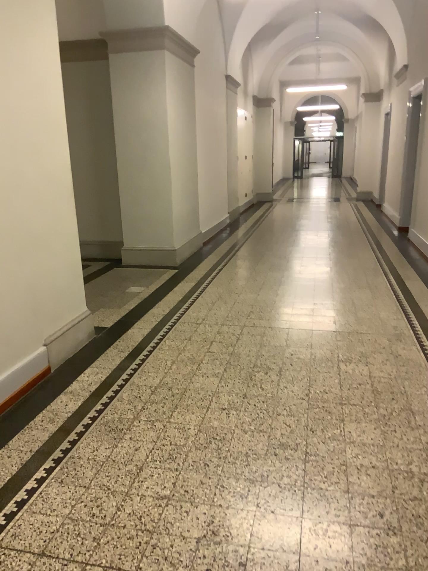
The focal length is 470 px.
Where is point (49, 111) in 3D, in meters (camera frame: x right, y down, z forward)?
(-1.17, -1.20, 3.39)

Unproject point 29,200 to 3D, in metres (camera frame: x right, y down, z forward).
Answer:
(-1.24, -0.53, 3.19)

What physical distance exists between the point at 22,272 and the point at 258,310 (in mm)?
2220

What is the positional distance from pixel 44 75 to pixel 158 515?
2914 millimetres

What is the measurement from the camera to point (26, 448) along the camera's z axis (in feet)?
8.31

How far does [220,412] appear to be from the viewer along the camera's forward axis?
2846mm

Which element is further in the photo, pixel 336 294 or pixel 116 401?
pixel 336 294

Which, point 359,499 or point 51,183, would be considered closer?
point 359,499

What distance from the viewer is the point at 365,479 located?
2.24 meters

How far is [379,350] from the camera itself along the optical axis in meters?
3.66

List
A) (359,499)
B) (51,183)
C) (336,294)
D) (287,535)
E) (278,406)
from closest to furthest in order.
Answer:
(287,535) → (359,499) → (278,406) → (51,183) → (336,294)

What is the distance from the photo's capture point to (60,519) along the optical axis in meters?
2.03

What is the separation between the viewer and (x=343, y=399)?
2.96 meters

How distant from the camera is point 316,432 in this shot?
2.61m

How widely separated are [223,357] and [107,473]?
1447 millimetres

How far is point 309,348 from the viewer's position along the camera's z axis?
372cm

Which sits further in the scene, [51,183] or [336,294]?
[336,294]

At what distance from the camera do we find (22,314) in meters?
3.16

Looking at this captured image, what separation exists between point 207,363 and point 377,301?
2.15 m

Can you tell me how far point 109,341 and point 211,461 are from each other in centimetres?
181

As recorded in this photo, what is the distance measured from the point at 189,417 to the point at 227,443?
35 centimetres

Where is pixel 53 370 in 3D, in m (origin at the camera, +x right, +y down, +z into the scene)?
(-1.16, 0.66, 3.43)

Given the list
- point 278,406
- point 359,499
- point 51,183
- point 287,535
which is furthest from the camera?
point 51,183
